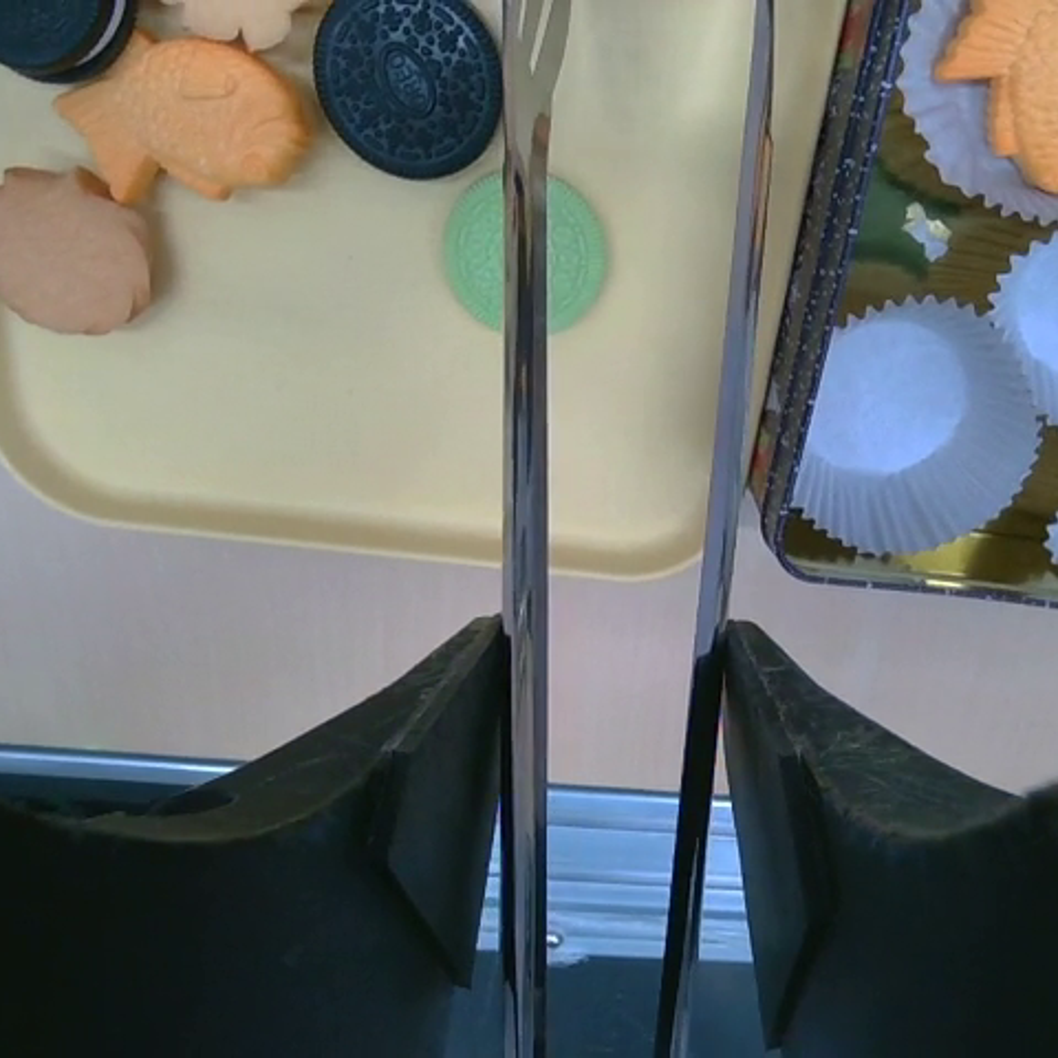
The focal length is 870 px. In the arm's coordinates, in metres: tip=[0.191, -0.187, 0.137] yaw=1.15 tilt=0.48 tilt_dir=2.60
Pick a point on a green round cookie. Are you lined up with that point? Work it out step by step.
Green round cookie: at (578, 258)
Where the gripper would land: (605, 431)
Gap right in the image ≈ -0.006 m
Gap up in the image ≈ 0.052 m
Image right, in the arm's axes = (cos(yaw), sin(yaw)) = (cos(1.15), sin(1.15)) = (0.408, 0.913)
Image up, in the arm's axes = (-sin(yaw), cos(yaw)) = (-0.913, 0.408)
Move = gap right × image right + gap up × image up = -0.006 × (0.408, 0.913) + 0.052 × (-0.913, 0.408) = (-0.050, 0.016) m
Goal = tip + move = (0.191, -0.187) + (-0.050, 0.016) = (0.141, -0.171) m
Distance to move = √((-0.050)² + 0.016²) = 0.052 m
Lined up (within 0.02 m)? 0.052 ≥ 0.02, so no
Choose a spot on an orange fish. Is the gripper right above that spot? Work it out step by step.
Orange fish: at (195, 109)
Where the gripper would land: (605, 431)
Gap right in the image ≈ -0.096 m
Gap up in the image ≈ 0.089 m
Image right, in the arm's axes = (cos(yaw), sin(yaw)) = (cos(1.15), sin(1.15)) = (0.408, 0.913)
Image up, in the arm's axes = (-sin(yaw), cos(yaw)) = (-0.913, 0.408)
Move = gap right × image right + gap up × image up = -0.096 × (0.408, 0.913) + 0.089 × (-0.913, 0.408) = (-0.120, -0.051) m
Goal = tip + move = (0.191, -0.187) + (-0.120, -0.051) = (0.071, -0.238) m
Distance to move = √((-0.120)² + (-0.051)²) = 0.130 m
Lined up (within 0.02 m)? 0.130 ≥ 0.02, so no
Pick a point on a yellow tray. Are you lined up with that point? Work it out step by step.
Yellow tray: at (303, 395)
Where the gripper would land: (605, 431)
Gap right in the image ≈ -0.088 m
Gap up in the image ≈ 0.014 m
Image right, in the arm's axes = (cos(yaw), sin(yaw)) = (cos(1.15), sin(1.15)) = (0.408, 0.913)
Image up, in the arm's axes = (-sin(yaw), cos(yaw)) = (-0.913, 0.408)
Move = gap right × image right + gap up × image up = -0.088 × (0.408, 0.913) + 0.014 × (-0.913, 0.408) = (-0.049, -0.075) m
Goal = tip + move = (0.191, -0.187) + (-0.049, -0.075) = (0.142, -0.262) m
Distance to move = √((-0.049)² + (-0.075)²) = 0.090 m
Lined up (within 0.02 m)? 0.090 ≥ 0.02, so no
